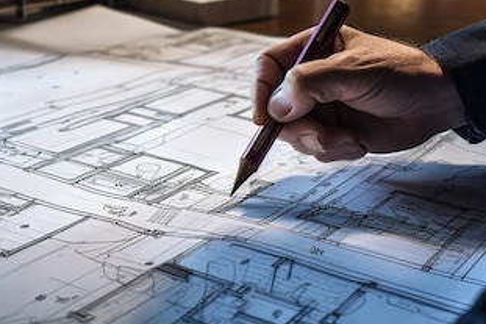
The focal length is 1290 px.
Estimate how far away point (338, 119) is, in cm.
84.4
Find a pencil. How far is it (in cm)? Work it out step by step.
Location: (305, 55)
Opposite edges: (232, 193), (343, 2)
Apparent size = sqrt((343 - 232)^2 + (193 - 2)^2) = 221 px
True size ≈ 14.1 cm
Depth = focal length * true size / apparent size = 1290 * 14.1 / 221 = 82.3 cm
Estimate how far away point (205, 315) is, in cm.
67.1
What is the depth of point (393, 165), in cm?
85.7
